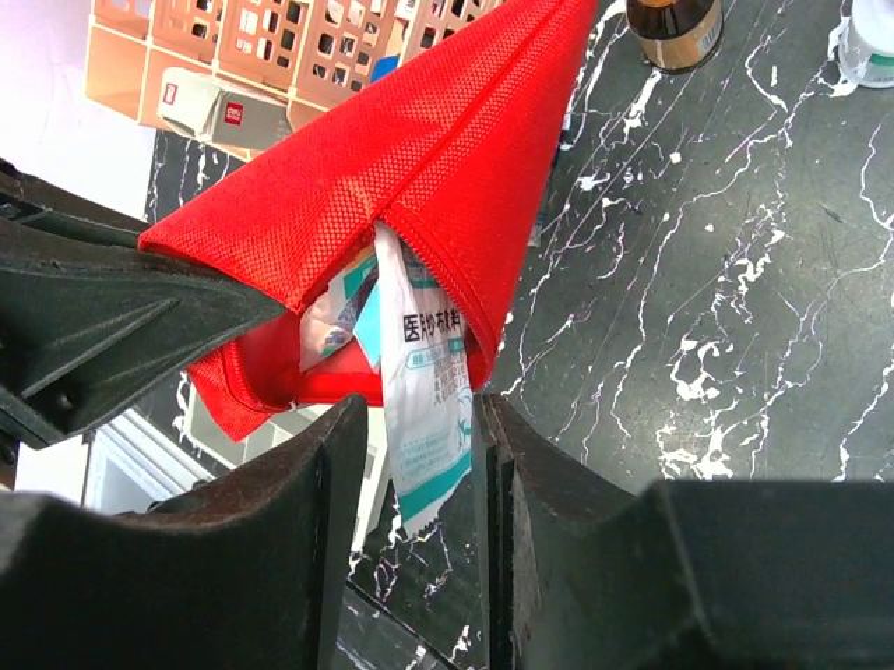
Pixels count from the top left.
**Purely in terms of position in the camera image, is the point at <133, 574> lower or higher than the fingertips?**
lower

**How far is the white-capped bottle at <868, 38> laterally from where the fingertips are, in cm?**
right 19.7 centimetres

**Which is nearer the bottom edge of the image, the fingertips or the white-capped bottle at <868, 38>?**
the fingertips

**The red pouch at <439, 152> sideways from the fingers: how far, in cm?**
right 0.7 centimetres

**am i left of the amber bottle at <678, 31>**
yep

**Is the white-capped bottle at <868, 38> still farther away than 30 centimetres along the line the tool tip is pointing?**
nope

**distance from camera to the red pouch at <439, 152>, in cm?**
13.2 centimetres

